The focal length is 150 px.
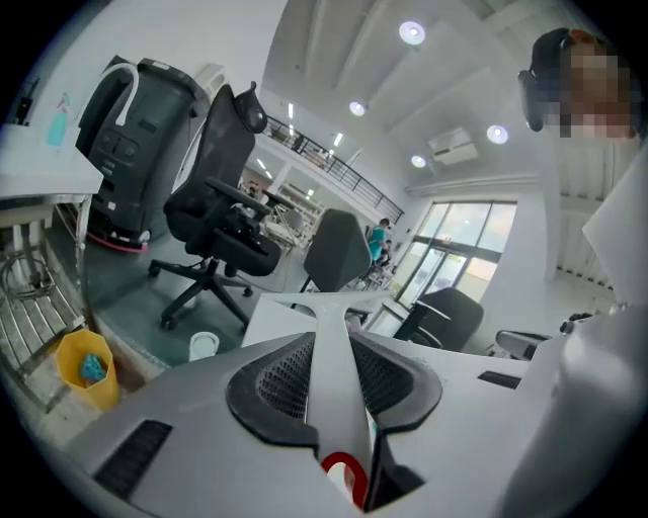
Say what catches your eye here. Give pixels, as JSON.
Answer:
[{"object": "squeegee", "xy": [326, 406]}]

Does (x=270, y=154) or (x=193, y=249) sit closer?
(x=193, y=249)

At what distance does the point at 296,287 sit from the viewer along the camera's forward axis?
169.9 centimetres

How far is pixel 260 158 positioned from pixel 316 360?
6.654 m

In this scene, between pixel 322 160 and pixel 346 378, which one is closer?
pixel 346 378

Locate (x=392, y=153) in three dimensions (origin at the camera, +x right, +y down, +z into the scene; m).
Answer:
(2.503, -4.075, 5.107)

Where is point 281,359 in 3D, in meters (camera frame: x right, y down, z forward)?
(-0.024, 0.054, 0.069)

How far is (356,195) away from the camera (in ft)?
18.204

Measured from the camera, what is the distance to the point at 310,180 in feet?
17.619

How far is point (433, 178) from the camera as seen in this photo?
4898mm

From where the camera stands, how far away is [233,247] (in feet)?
1.676

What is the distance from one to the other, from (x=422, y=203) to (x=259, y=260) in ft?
21.397

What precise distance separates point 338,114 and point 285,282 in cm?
611.0

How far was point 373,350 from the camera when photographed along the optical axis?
0.079 meters

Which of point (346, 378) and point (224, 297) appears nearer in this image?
point (346, 378)

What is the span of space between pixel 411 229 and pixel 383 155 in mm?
3109

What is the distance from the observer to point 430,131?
3.416 m

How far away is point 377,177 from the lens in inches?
220.75
